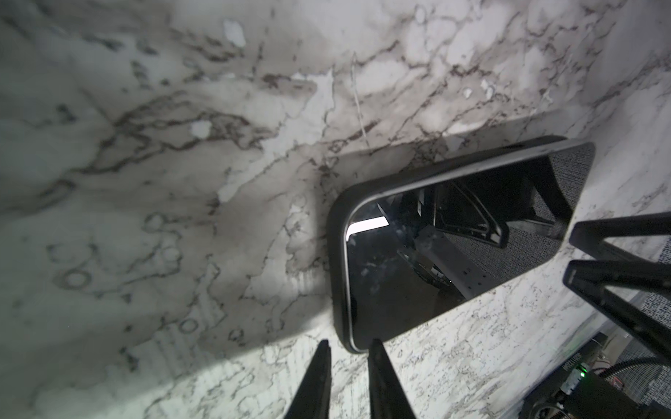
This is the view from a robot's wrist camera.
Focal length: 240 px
Please identify which of pixel (358, 73) and pixel (554, 157) is nearest the camera. Reply in plain English. Answer: In the comparison between pixel (358, 73) and pixel (554, 157), the closer to the camera is pixel (358, 73).
quick check: pixel (389, 378) or pixel (402, 137) closer to cam? Reply in plain English. Answer: Looking at pixel (389, 378) and pixel (402, 137), what sits nearer the lens is pixel (389, 378).
dist pixel (389, 378) to pixel (402, 137)? Reply in plain English. Answer: The distance from pixel (389, 378) to pixel (402, 137) is 7.7 centimeters.
